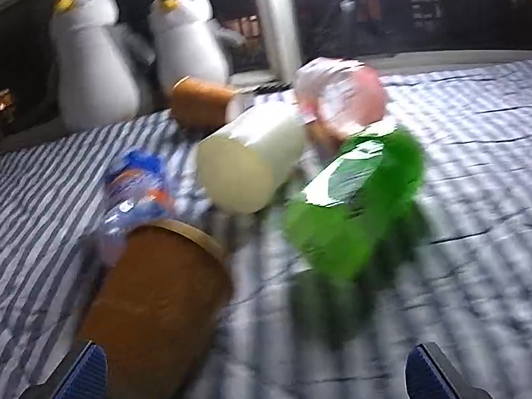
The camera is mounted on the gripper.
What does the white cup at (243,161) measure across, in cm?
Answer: Something like 6.9 centimeters.
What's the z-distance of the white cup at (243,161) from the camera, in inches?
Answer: Roughly 12.6 inches from the viewpoint.
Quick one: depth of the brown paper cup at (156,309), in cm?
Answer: That's 18.5 centimeters.
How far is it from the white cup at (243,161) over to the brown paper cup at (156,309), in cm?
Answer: roughly 16.8 centimeters
